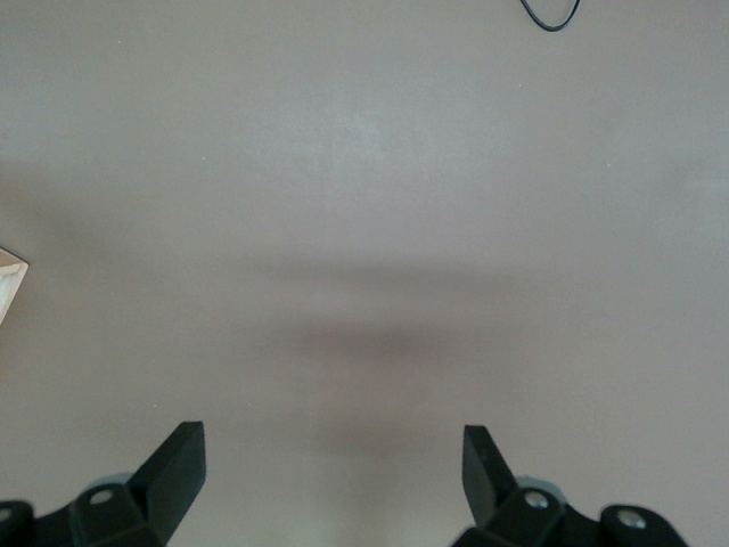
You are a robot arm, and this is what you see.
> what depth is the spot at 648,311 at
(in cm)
59 centimeters.
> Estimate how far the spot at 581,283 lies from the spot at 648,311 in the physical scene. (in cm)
10 centimeters.
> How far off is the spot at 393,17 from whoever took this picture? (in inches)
20 inches.
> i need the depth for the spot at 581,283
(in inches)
23 inches.
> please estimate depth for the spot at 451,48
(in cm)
53 centimeters.
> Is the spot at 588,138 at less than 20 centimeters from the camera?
No.
